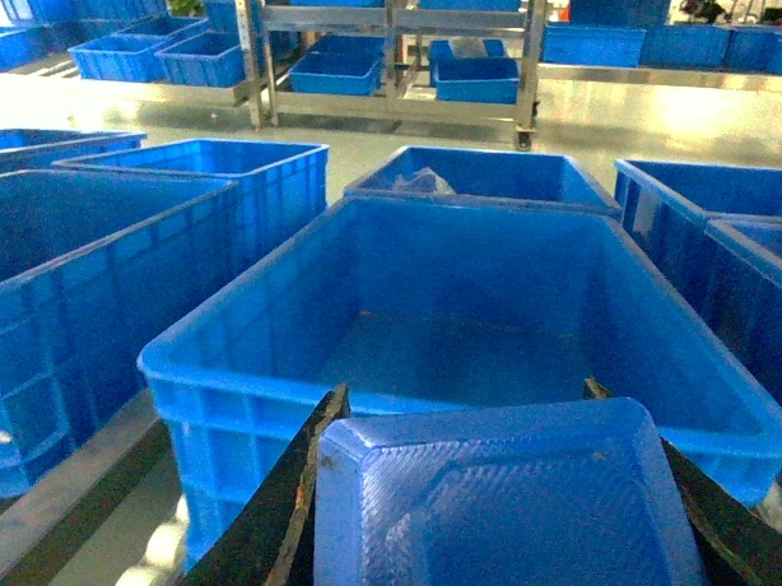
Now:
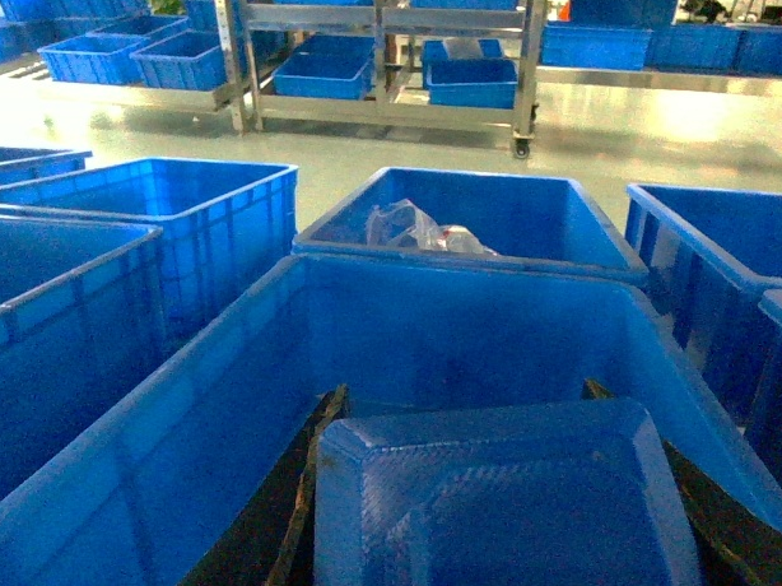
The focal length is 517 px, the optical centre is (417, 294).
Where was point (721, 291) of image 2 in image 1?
[683, 229]
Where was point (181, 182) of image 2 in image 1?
[225, 160]
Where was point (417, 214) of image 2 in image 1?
[436, 180]
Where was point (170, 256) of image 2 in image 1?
[240, 206]
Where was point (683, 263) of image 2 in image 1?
[658, 215]
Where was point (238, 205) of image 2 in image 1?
[286, 172]
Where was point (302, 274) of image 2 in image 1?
[353, 211]
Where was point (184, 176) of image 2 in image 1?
[228, 154]
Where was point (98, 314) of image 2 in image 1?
[198, 240]
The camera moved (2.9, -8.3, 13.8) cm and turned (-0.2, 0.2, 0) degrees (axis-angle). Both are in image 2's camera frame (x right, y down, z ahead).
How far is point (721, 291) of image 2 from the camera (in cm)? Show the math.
In image 1: (683, 229)
Lens distortion: small
Without the rotation = (683, 229) rotated by (0.2, -0.2, 0) degrees = (681, 227)
Shift in y = 227 − 291 = -64 px
Pixels from centre = 227 − 294 = -67 px
Depth = (focal length × move down − pixels from centre × move ahead) ÷ shift = (517 × (-8.3) − (-67) × 13.8) ÷ (-64) = (-4291.1 − (-924.6)) ÷ (-64) = -3366.5 ÷ (-64) = 52.6 cm
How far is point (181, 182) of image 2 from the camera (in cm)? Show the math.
In image 1: (225, 160)
Lens distortion: small
Without the rotation = (225, 160) rotated by (0.2, -0.2, 0) degrees = (223, 158)
Shift in x = 223 − 181 = 42 px
Pixels from centre = 223 − 417 = -194 px
Depth = (focal length × move right − pixels from centre × move ahead) ÷ shift = (517 × 2.9 − (-194) × 13.8) ÷ 42 = (1499.3 − (-2677.2)) ÷ 42 = 4176.5 ÷ 42 = 99.4 cm
